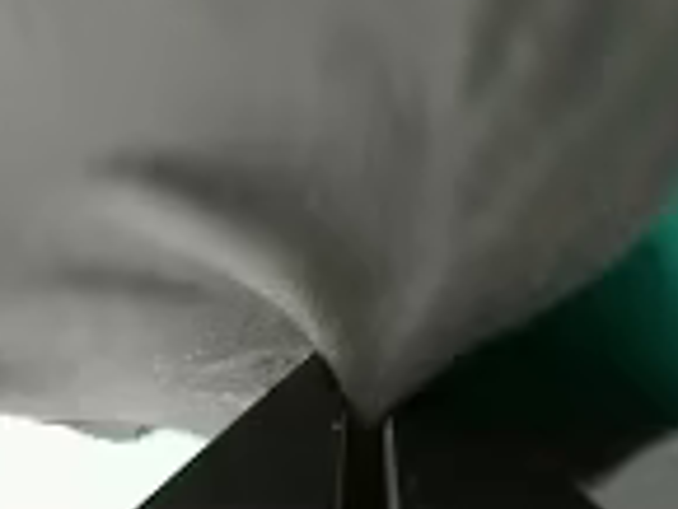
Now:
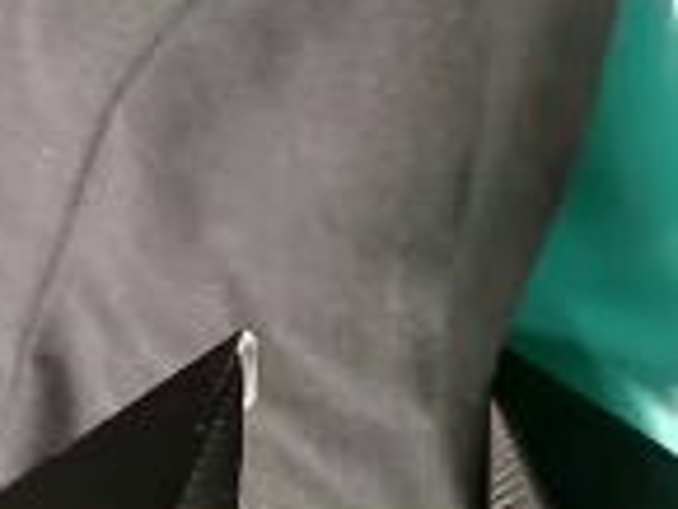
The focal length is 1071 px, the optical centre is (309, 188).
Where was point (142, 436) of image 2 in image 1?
on the gripper
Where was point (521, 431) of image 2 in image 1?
on the gripper
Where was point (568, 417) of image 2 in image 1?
on the gripper
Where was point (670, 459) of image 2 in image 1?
on the gripper
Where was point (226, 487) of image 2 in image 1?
on the gripper
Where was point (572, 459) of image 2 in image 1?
on the gripper
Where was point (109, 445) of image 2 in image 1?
on the gripper
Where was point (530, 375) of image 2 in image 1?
on the gripper
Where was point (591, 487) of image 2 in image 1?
on the gripper
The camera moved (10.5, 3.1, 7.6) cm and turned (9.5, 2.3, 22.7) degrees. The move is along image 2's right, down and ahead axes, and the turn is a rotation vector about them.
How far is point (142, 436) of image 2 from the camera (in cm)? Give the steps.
Same point in image 1: it moves with the camera, so can't triangulate
Depth by eye ≈ 12.7 cm
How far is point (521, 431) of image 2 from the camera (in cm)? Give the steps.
Same point in image 1: it moves with the camera, so can't triangulate
Depth by eye ≈ 13.4 cm
